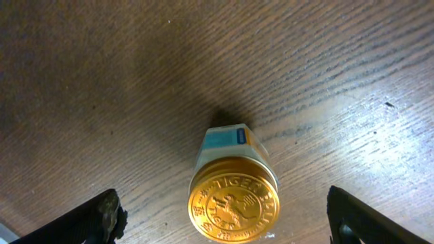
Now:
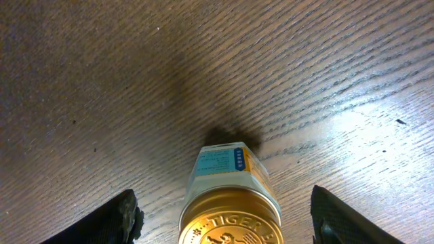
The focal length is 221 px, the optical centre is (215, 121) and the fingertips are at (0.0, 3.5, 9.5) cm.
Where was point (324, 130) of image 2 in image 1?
[319, 113]
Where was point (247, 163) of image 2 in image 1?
[247, 138]
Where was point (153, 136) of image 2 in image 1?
[164, 120]
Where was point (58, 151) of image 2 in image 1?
[79, 134]
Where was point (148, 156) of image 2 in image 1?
[159, 138]
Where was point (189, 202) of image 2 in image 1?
[197, 170]
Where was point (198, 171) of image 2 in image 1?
[205, 146]
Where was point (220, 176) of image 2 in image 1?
[224, 149]
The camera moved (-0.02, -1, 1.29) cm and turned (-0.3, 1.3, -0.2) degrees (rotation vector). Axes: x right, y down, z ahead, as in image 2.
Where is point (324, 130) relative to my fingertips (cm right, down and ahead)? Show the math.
Same point in image 1: (319, 113)
Lens distortion: small
Without the rotation = (319, 113) rotated by (0.3, -1.3, 0.2) degrees = (313, 112)
Parallax in y = 112 - 130 = -18 px
Pixels from centre = 112 - 121 = -9 px
Depth = (focal length * move down - pixels from centre * move ahead) / parallax = (221 * (-1) - (-9) * 1.29) / (-18) = (-221 - (-11.61)) / (-18) = -209.39 / (-18) = 11.6 cm
Right of the camera = (x - centre x) * depth / focal length = (324 - 215) * 11.6 / 221 = 5.7 cm
Down from the camera = (y - centre y) * depth / focal length = (130 - 121) * 11.6 / 221 = 0.5 cm
Offset = (right, down, depth) - fingertips = (5.7, 0.5, 11.6) - (0.0, 3.5, 9.5) = (5.7, -3.0, 2.1) cm
If I closed now, would that point be between the fingertips? no
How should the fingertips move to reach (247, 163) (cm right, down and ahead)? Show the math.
Same point in image 1: (247, 138)
Lens distortion: small
Without the rotation = (247, 138) rotated by (0.3, -1.3, 0.2) degrees = (242, 137)
Parallax in y = 137 - 163 = -26 px
Pixels from centre = 137 - 121 = 16 px
Depth = (focal length * move down - pixels from centre * move ahead) / parallax = (221 * (-1) - 16 * 1.29) / (-26) = (-221 - 20.64) / (-26) = -241.64 / (-26) = 9.3 cm
Right of the camera = (x - centre x) * depth / focal length = (247 - 215) * 9.3 / 221 = 1.3 cm
Down from the camera = (y - centre y) * depth / focal length = (163 - 121) * 9.3 / 221 = 1.8 cm
Offset = (right, down, depth) - fingertips = (1.3, 1.8, 9.3) - (0.0, 3.5, 9.5) = (1.3, -1.7, -0.2) cm
If I closed now, would that point be between the fingertips? maybe
